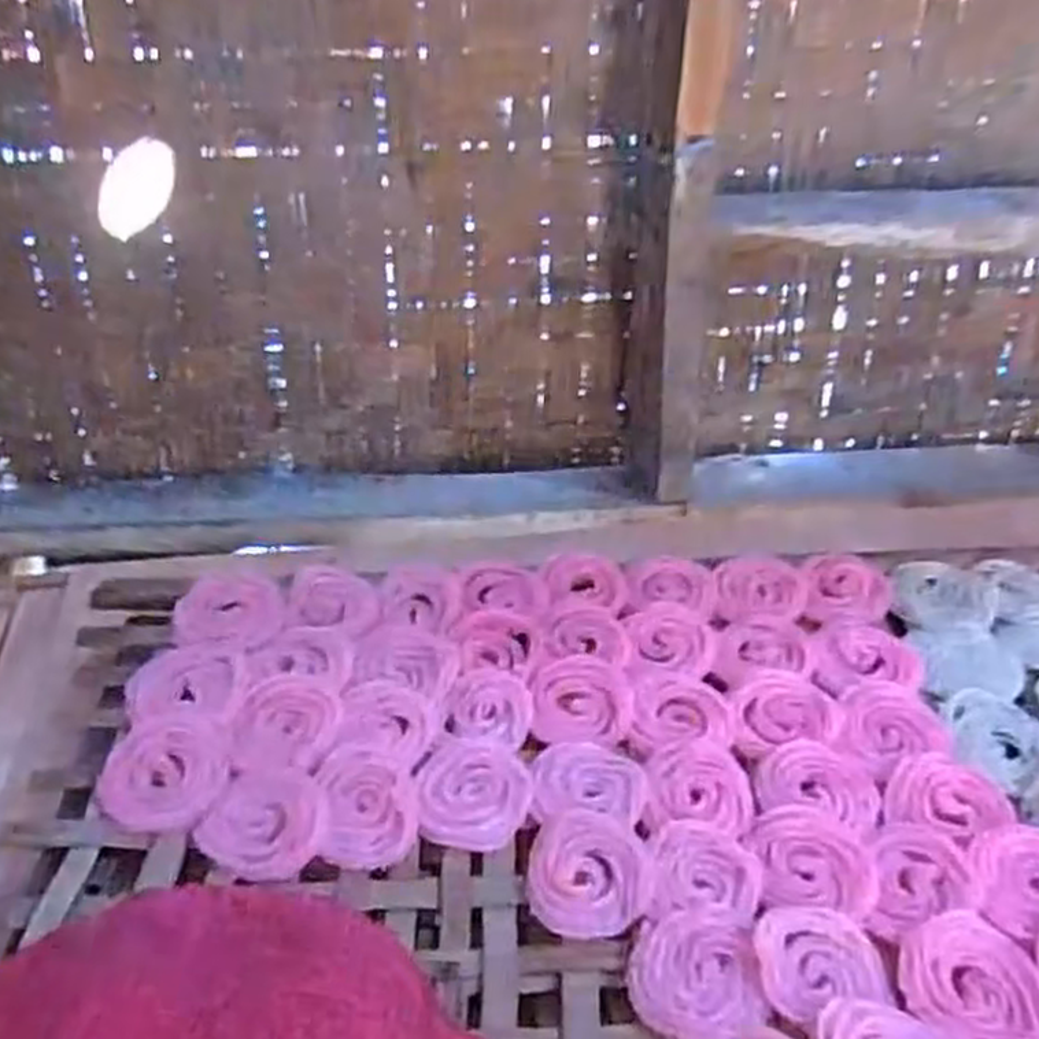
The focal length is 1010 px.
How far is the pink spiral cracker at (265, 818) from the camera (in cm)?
57.6
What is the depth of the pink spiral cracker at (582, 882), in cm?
56.3
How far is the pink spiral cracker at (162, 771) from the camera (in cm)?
60.4
